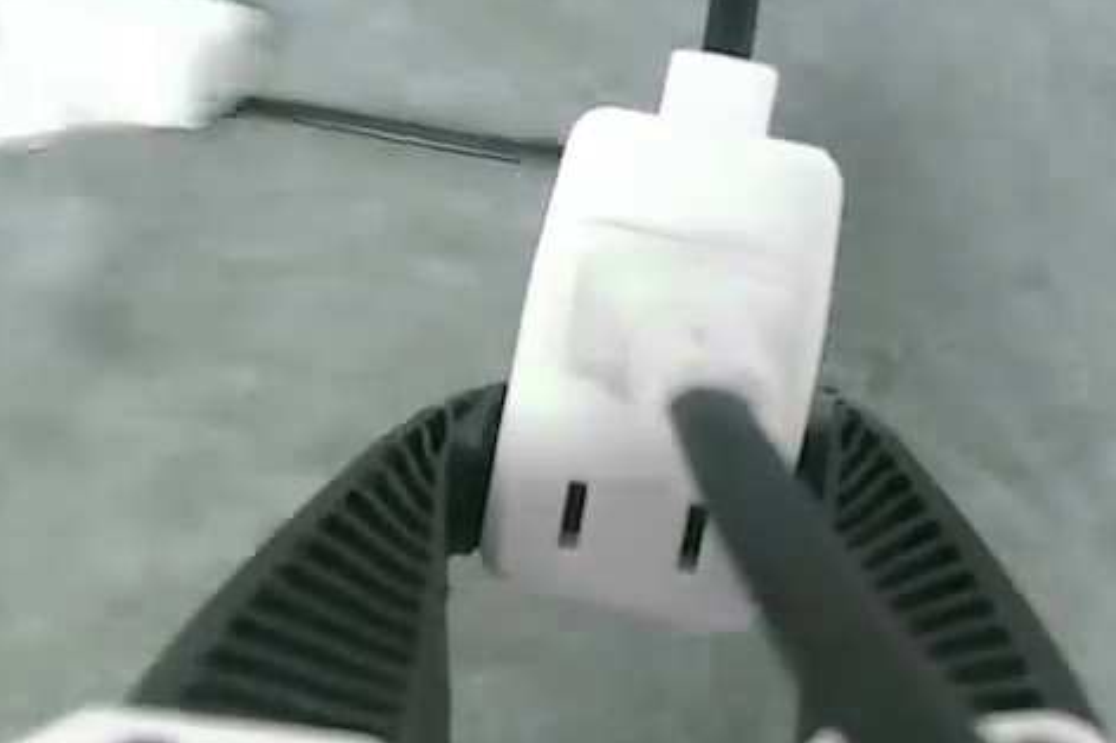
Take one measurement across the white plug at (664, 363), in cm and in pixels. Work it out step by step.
True span ≈ 6.2 cm
Endpoints: (609, 605), (735, 61)
Span in pixels = sqrt((735 - 609)^2 + (605 - 61)^2) = 558 px
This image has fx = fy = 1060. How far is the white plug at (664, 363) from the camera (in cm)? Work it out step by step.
Distance from the camera = focal length * true span / span in pixels = 1060 * 6.2 / 558 = 11.8 cm
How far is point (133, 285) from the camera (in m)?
0.235
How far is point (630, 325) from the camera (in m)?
0.111
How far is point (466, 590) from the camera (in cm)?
22.4
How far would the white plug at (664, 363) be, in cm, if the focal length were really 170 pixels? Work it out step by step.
Distance from the camera = focal length * true span / span in pixels = 170 * 6.2 / 558 = 1.9 cm
